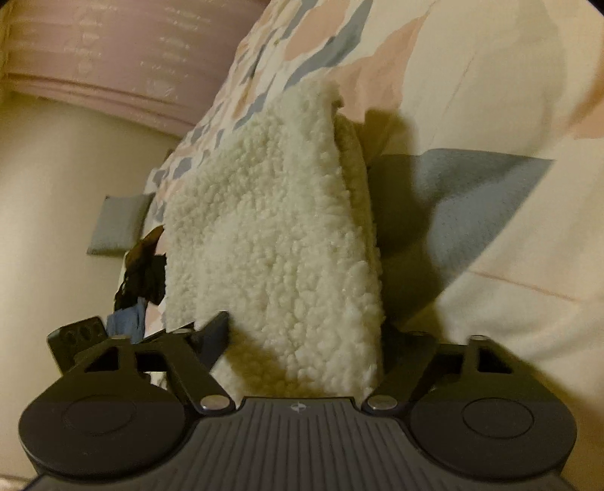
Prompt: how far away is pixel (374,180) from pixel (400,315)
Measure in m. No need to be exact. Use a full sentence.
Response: Measured point to point, pixel (400,315) and pixel (374,180) are 0.08 metres apart.

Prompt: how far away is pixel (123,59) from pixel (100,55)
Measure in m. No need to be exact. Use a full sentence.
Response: Measured point to point, pixel (100,55) and pixel (123,59) are 0.20 metres apart.

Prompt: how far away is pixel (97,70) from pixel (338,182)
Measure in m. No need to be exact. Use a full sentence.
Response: Measured point to point, pixel (338,182) and pixel (97,70) are 2.38 metres apart.

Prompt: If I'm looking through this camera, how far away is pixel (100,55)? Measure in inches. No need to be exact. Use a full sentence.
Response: Pixel (100,55) is at a depth of 48 inches.

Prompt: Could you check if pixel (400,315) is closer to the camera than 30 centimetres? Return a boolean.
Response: true

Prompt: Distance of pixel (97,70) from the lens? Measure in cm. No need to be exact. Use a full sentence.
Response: Along the camera's viewing axis, pixel (97,70) is 132 centimetres out.

